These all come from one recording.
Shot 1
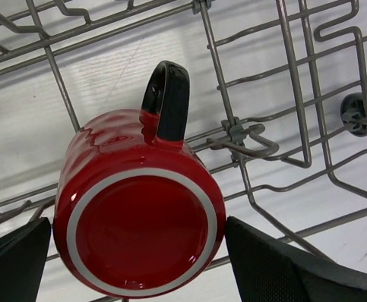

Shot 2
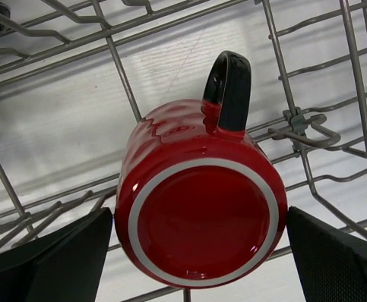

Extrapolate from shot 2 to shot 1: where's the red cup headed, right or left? left
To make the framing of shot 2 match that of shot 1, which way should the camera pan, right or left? right
